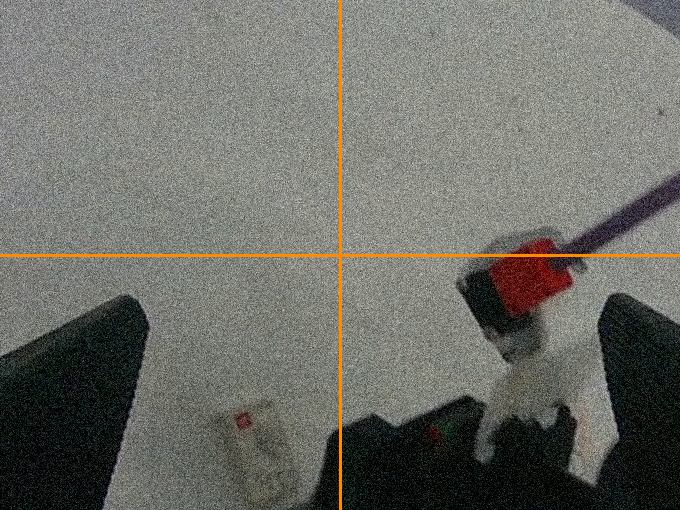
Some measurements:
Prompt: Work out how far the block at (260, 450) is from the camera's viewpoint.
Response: 44.1 cm

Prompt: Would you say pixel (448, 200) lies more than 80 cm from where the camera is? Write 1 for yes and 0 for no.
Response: 0

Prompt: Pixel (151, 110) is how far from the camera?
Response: 48.1 cm

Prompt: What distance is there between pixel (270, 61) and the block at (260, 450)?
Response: 26.1 cm

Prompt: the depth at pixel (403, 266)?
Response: 53.1 cm

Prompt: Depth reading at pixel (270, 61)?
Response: 53.0 cm

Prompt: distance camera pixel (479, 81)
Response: 61.5 cm

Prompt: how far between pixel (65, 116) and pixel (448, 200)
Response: 26.8 cm

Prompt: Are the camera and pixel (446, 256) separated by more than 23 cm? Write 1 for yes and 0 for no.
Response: 1

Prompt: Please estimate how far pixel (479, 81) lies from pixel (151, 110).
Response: 27.3 cm

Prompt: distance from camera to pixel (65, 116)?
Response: 45.6 cm

